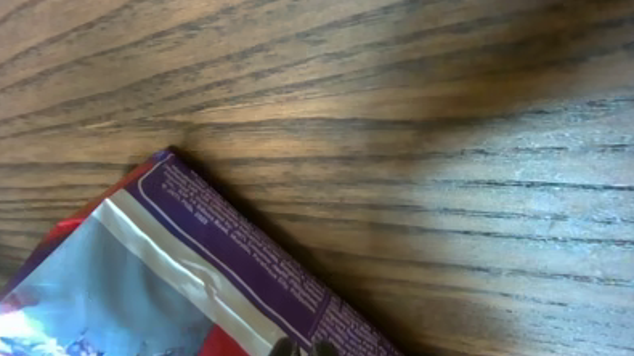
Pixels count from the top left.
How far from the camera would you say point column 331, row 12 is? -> Approximately 0.089 m.
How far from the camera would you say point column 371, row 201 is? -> Approximately 0.111 m.
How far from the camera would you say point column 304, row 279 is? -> Approximately 0.127 m.
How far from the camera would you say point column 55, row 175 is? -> Approximately 0.158 m.
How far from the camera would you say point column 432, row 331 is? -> Approximately 0.128 m.
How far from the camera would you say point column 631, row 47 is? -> Approximately 0.074 m.
